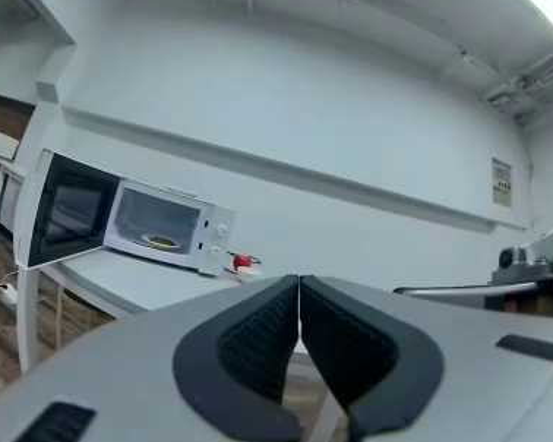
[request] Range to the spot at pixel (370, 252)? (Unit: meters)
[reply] 1.88
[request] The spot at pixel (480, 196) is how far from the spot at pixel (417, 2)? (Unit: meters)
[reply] 2.17
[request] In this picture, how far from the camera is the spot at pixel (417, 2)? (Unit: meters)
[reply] 1.20
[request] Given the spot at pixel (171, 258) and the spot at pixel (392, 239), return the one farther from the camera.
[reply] spot at pixel (392, 239)
